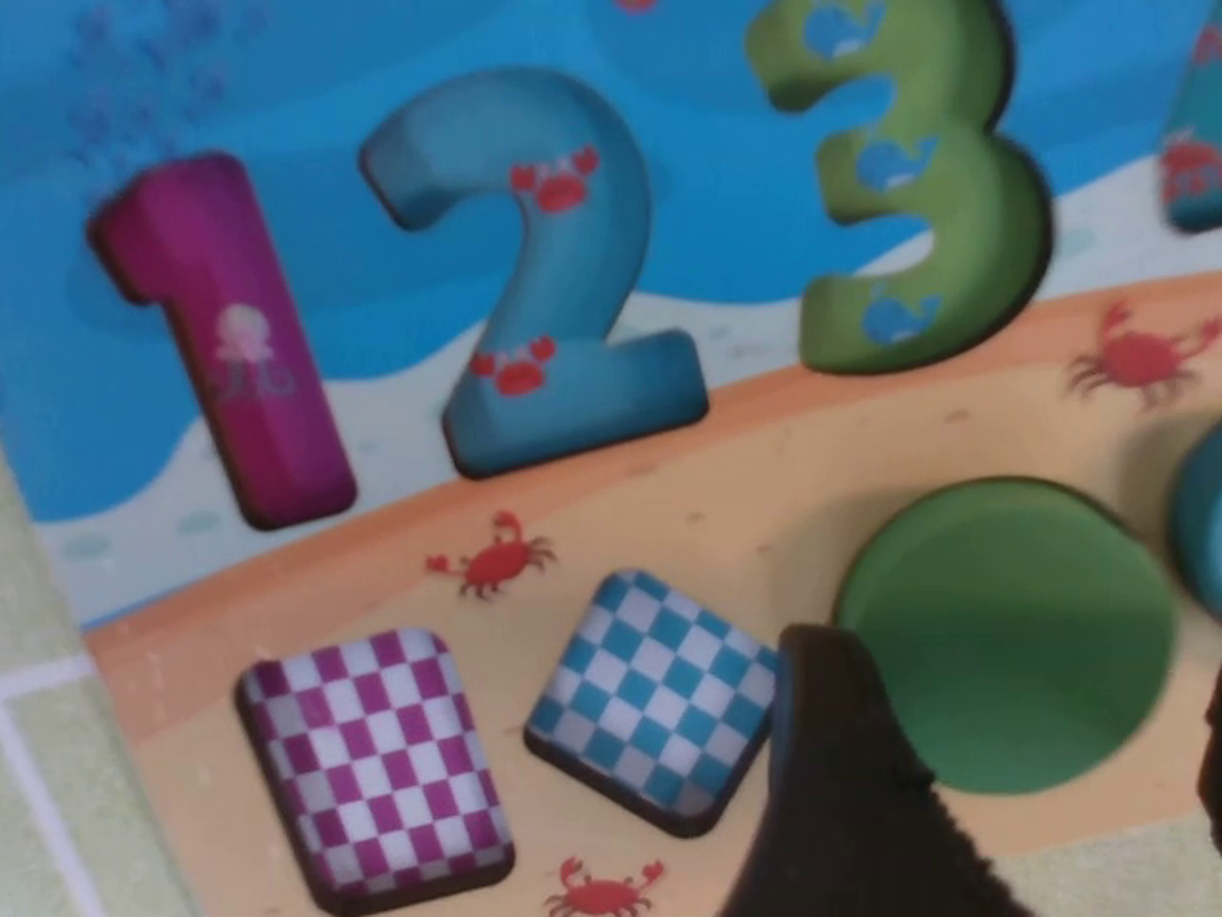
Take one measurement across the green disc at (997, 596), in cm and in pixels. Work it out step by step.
Actual size ≈ 3.2 cm
Edges: (932, 493), (1101, 759)
Size in the image = √((1101 - 932)² + (759 - 493)²) = 315 px
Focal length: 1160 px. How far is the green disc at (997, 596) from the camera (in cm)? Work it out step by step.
Distance from the camera = focal length × actual size / size in the image = 1160 × 3.2 / 315 = 11.8 cm
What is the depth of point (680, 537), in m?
0.122
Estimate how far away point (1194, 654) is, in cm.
12.5
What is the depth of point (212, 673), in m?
0.127
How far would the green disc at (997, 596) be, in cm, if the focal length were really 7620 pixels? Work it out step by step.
Distance from the camera = focal length × actual size / size in the image = 7620 × 3.2 / 315 = 77.4 cm
